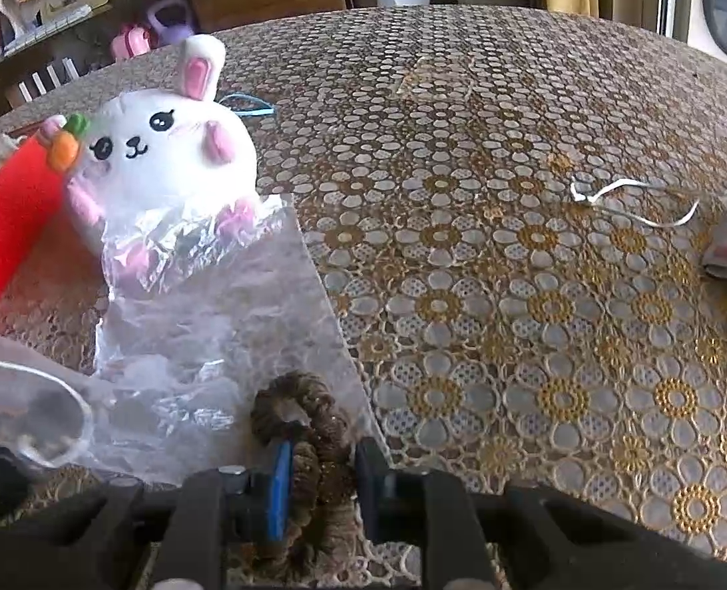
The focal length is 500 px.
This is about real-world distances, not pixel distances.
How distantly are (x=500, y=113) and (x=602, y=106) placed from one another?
86 millimetres

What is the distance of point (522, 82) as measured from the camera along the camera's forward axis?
368 millimetres

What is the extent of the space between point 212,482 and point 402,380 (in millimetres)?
111

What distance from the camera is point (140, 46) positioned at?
1489 mm

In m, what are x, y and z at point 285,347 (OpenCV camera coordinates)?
(-0.032, 0.021, 0.201)

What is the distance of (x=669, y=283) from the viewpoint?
7.99 inches

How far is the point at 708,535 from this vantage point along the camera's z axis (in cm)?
12.4

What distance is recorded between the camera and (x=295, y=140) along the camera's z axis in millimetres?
336

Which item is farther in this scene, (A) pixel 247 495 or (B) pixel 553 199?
(B) pixel 553 199

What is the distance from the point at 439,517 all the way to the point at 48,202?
1.230 ft

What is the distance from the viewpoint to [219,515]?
0.244 ft

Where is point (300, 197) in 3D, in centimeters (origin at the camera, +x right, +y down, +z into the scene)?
(-3.6, -5.7, 28.4)

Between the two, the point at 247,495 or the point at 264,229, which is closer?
the point at 247,495

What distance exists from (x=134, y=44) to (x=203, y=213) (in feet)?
5.48

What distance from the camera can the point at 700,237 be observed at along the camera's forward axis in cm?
22.1

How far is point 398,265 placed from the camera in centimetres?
23.2

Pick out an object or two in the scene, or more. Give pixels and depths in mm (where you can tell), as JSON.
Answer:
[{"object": "tea bag", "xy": [4, 407]}, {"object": "scrunchie", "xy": [310, 453], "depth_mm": 133}]

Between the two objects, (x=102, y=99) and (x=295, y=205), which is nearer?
(x=295, y=205)
